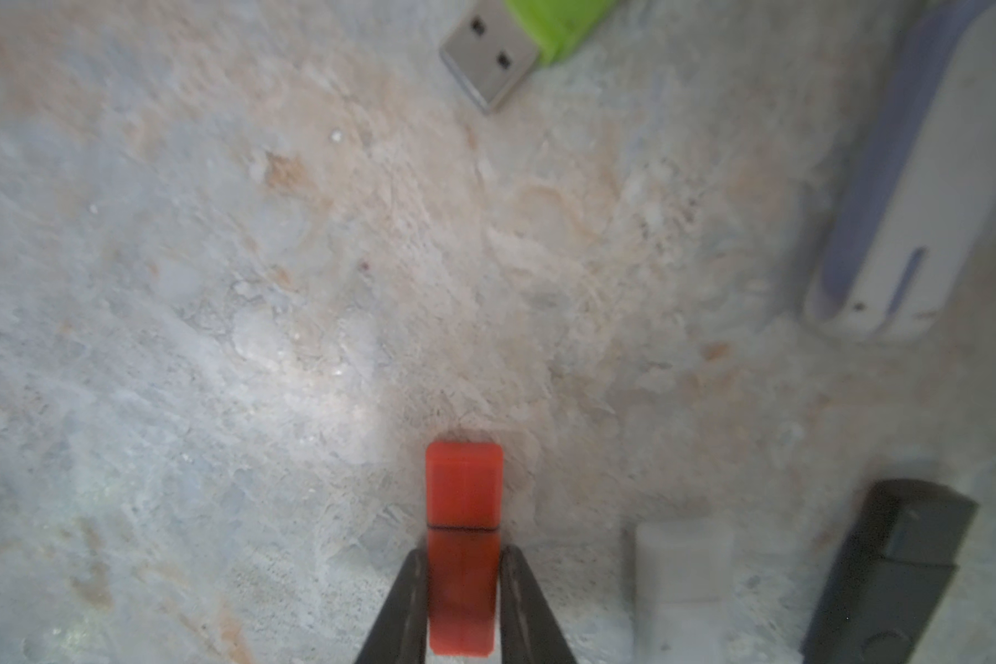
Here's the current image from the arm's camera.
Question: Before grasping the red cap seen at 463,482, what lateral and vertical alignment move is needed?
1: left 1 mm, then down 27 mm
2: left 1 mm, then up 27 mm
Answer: 2

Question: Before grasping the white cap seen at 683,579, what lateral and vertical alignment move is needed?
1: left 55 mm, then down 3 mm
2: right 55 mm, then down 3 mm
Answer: 2

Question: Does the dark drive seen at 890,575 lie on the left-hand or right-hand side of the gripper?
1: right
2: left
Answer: 1

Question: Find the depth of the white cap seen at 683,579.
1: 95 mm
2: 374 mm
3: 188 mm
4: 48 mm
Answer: 1

